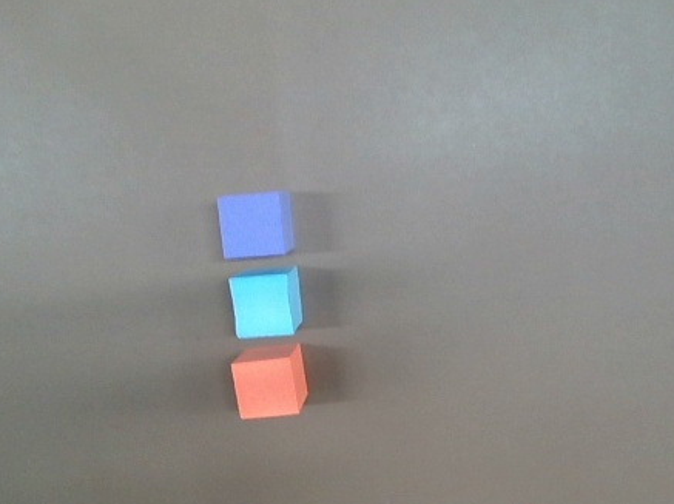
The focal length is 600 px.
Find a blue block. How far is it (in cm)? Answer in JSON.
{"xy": [262, 302], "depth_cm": 59.4}
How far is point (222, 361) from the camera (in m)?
0.667
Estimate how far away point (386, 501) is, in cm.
69.5
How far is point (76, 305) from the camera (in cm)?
66.2
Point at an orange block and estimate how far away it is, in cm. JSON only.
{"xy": [269, 379], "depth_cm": 60.8}
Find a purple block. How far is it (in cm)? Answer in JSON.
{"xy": [253, 224], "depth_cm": 57.3}
